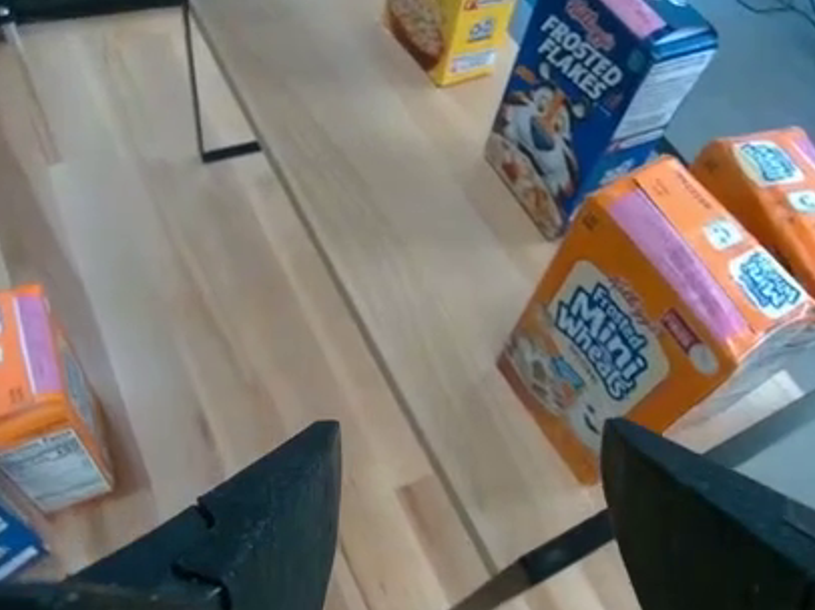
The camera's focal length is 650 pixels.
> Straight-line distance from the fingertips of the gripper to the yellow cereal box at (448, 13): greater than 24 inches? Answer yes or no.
no
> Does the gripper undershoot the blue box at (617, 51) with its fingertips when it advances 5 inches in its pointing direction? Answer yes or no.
yes
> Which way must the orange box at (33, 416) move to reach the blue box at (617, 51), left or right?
right
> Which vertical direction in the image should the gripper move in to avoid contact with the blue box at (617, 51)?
down
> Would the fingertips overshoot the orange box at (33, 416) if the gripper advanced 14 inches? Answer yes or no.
yes
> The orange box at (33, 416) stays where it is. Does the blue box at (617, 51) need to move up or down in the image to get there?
down
